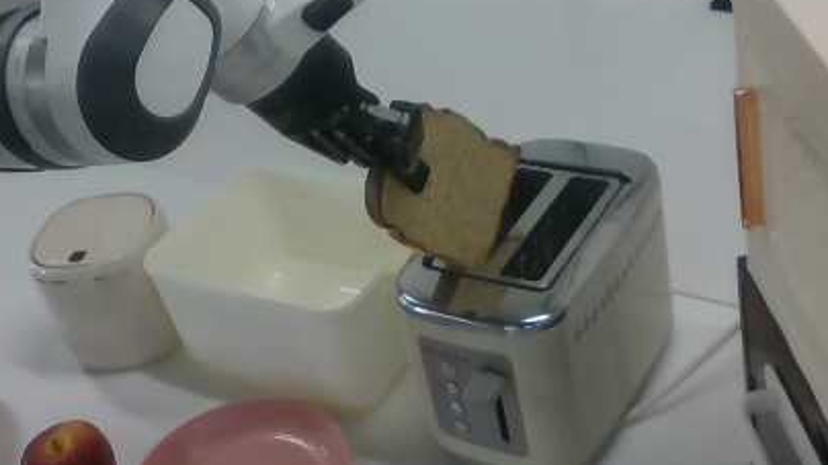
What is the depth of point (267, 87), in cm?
79.7
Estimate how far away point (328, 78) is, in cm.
82.5
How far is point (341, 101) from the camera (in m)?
0.836
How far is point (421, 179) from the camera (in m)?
0.928
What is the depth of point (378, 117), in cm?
85.3
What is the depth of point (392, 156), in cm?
90.2
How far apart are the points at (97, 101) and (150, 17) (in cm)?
5.5
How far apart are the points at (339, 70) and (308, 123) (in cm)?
4.1
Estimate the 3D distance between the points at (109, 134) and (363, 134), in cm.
23.5
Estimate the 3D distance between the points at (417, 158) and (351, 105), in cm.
10.0
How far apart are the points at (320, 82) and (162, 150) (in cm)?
14.7
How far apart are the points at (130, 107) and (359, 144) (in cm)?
23.4
